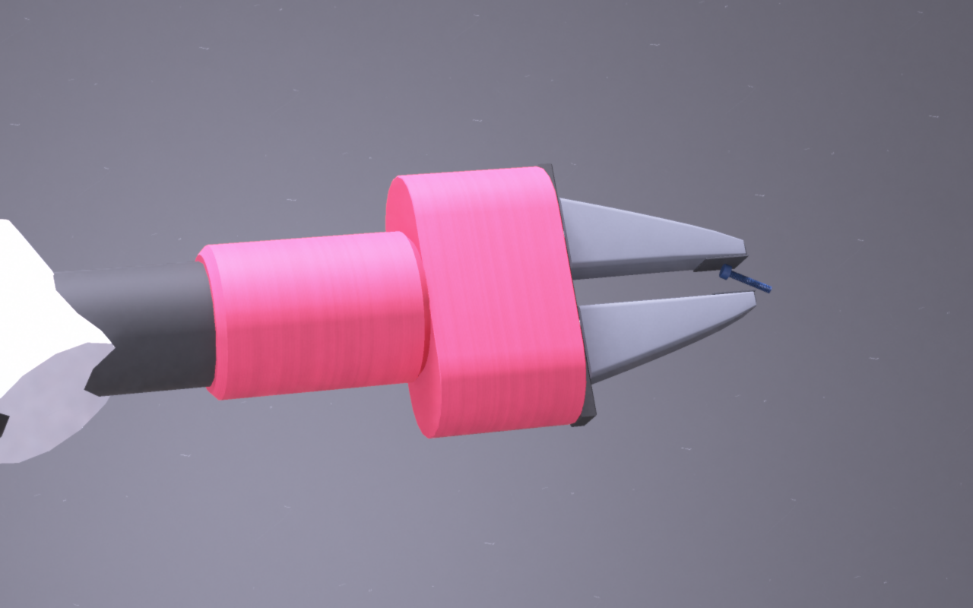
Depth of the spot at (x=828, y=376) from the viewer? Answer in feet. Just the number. 6
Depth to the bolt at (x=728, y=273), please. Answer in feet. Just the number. 3
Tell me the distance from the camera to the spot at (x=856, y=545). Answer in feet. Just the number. 6
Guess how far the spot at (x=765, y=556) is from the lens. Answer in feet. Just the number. 6
